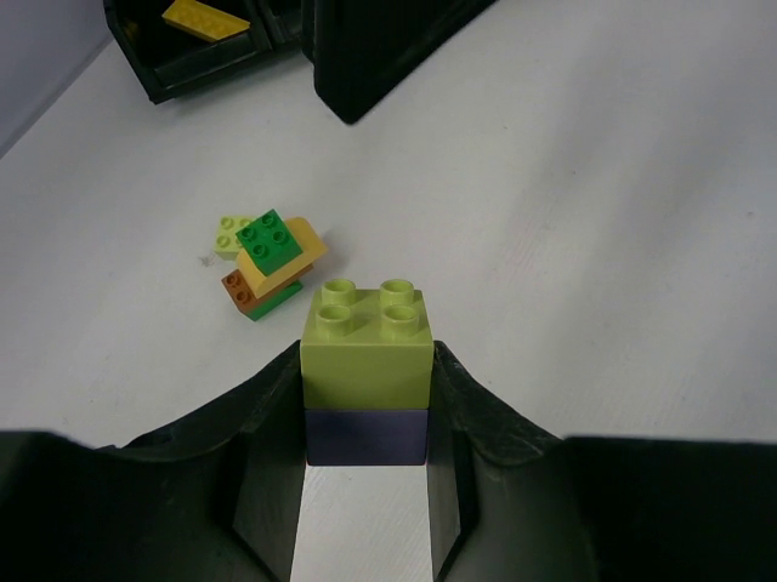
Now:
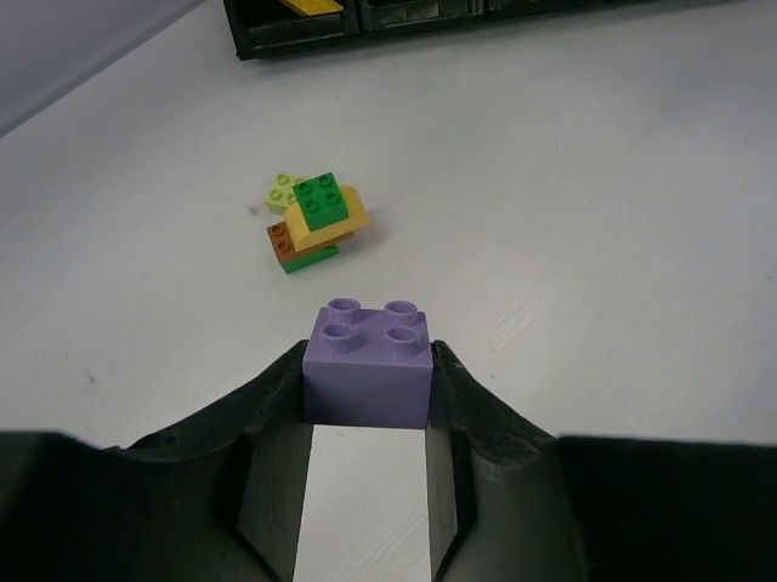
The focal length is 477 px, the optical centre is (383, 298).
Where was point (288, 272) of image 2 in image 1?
[254, 319]
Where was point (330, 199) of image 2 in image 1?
[278, 239]
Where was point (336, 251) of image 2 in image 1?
[300, 286]
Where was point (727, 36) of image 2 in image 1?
out of view
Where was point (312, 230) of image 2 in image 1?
[267, 275]
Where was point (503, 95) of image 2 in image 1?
[436, 81]
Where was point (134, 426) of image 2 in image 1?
hidden
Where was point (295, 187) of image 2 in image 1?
[239, 233]
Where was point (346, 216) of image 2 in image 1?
[299, 251]
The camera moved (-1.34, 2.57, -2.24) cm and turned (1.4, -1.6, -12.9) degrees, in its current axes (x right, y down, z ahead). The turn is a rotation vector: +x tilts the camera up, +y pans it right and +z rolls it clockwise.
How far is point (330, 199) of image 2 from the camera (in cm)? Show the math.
Same point in image 1: (278, 239)
Lens distortion: small
Without the rotation = (278, 239) rotated by (-1.4, 1.6, 12.9) degrees = (306, 231)
Disparity in y = 231 - 199 = 32 px
Pixels from centre = 231 - 298 = -67 px
Depth = (focal length × move down - pixels from centre × move ahead) / disparity = (477 × 2.57 - (-67) × (-2.24)) / 32 = (1225.89 - 150.08) / 32 = 1075.81 / 32 = 33.6 cm
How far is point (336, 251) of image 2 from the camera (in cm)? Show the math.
Same point in image 1: (300, 286)
Lens distortion: small
Without the rotation = (300, 286) rotated by (-1.4, 1.6, 12.9) degrees = (317, 281)
Disparity in y = 281 - 251 = 30 px
Pixels from centre = 281 - 298 = -17 px
Depth = (focal length × move down - pixels from centre × move ahead) / disparity = (477 × 2.57 - (-17) × (-2.24)) / 30 = (1225.89 - 38.08) / 30 = 1187.81 / 30 = 39.6 cm
